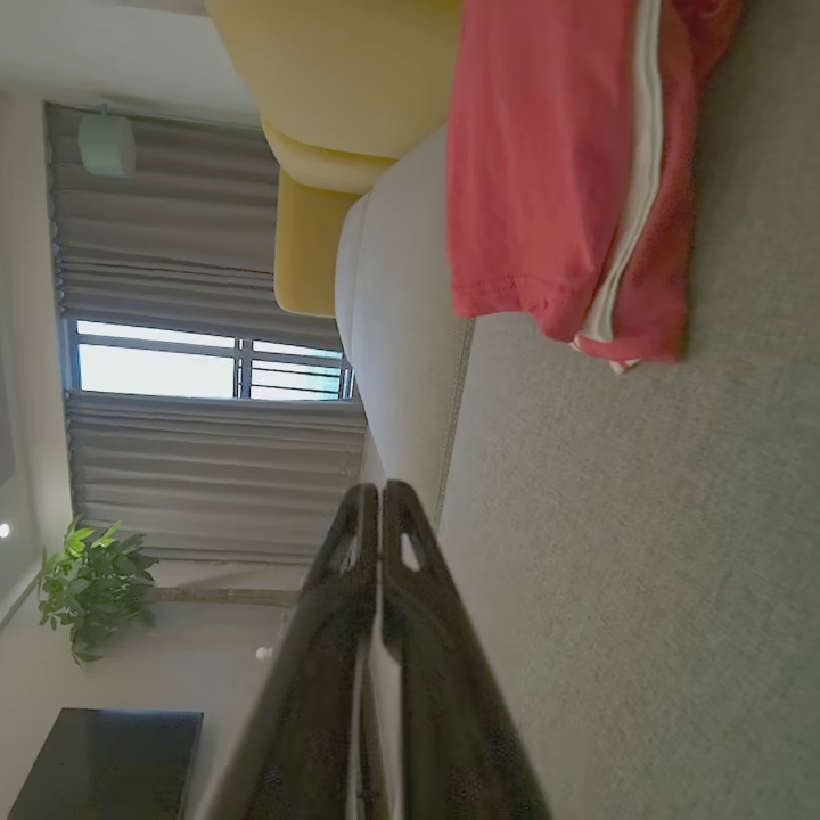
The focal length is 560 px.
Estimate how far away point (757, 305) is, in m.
0.144
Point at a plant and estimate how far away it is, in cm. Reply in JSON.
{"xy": [92, 579], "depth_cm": 326.3}
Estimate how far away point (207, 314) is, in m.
3.635
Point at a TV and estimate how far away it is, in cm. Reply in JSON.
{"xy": [113, 764], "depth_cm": 254.9}
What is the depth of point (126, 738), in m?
2.686
